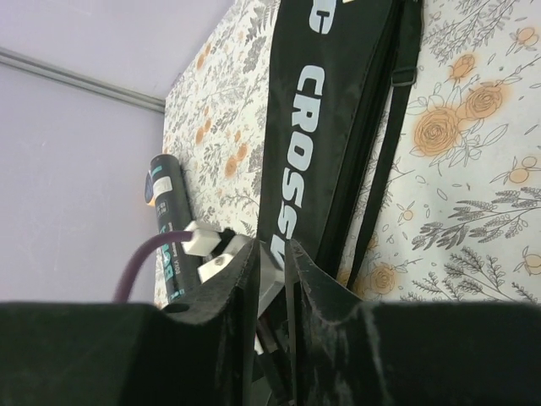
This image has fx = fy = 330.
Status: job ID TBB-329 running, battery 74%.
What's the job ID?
TBB-329

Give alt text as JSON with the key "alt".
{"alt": "Wrist-camera view of a black case with white lettering on a floral cloth, beside a dark cylinder and a purple cable."}

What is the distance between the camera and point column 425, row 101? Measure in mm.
About 300 mm

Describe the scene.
A long black case with large white lettering and a black strap lies on a cloth printed with orange flowers and grey leaves. Nearby are a dark cylinder with a teal marking and some white parts close to a purple cable. Dark gripper fingers fill the bottom edge, and a plain pale surface with a metal rail is at the left.

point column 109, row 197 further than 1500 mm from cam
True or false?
False

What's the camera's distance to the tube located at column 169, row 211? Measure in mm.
About 649 mm

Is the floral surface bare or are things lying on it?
Things are lying on it

